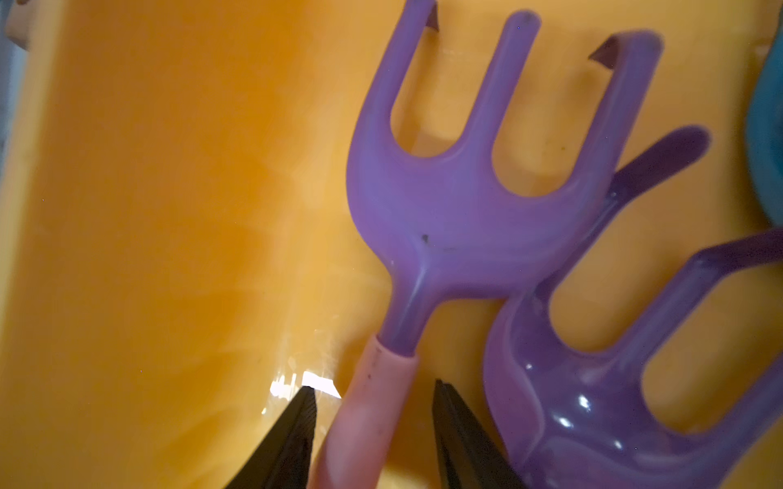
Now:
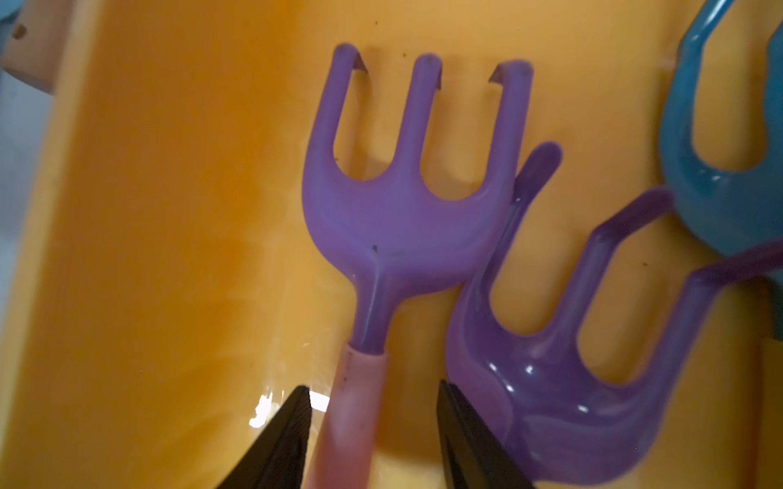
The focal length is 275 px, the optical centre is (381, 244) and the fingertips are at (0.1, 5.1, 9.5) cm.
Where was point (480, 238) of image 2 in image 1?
[555, 242]
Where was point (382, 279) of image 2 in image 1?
[427, 275]
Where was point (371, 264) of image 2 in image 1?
[417, 255]
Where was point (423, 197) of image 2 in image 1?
[490, 186]
